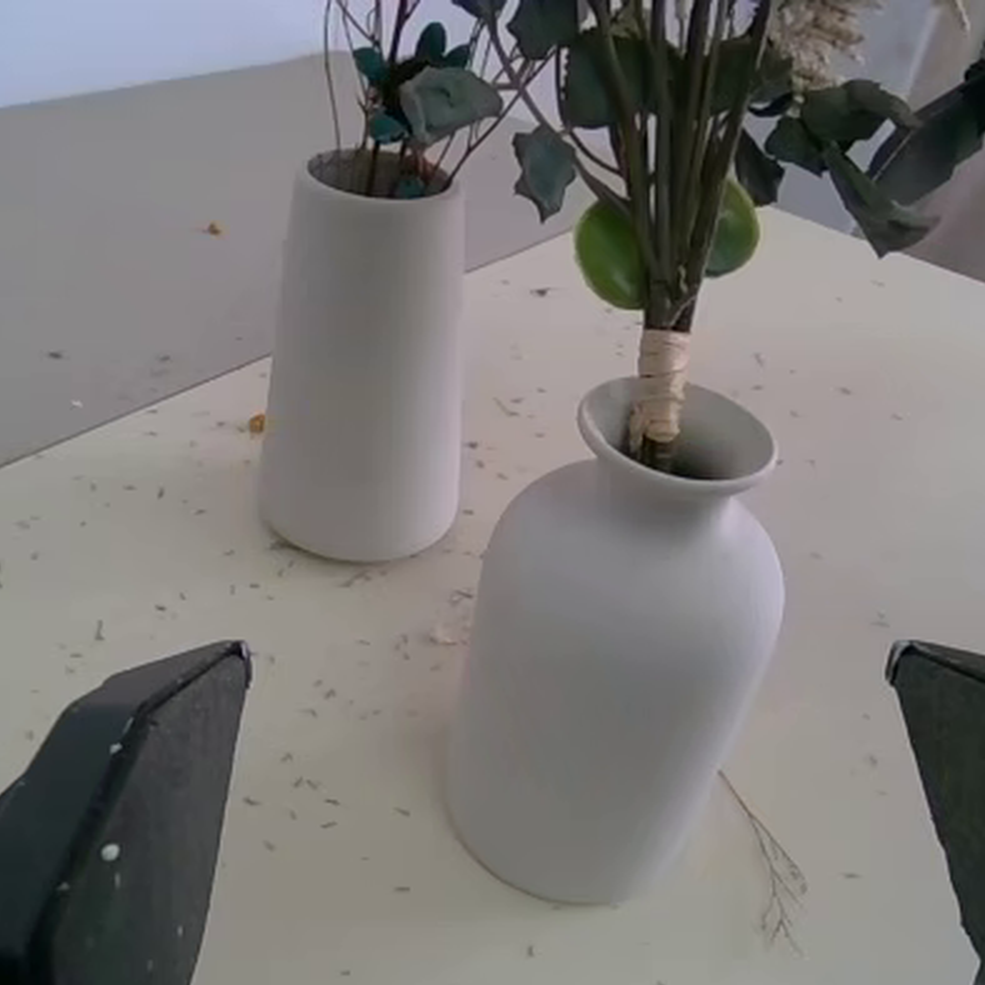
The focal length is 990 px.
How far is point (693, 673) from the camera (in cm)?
22.8
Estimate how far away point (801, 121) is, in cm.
21.8
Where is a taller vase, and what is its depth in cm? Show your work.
Position in the image: (361, 418)
Edge pixels: (276, 355), (461, 360)
Size in pixels = sqrt((461 - 276)^2 + (360 - 355)^2) = 185 px
Physical size ≈ 6.5 cm
Depth = focal length * physical size / size in pixels = 990 * 6.5 / 185 = 34.8 cm
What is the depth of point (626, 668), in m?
0.225
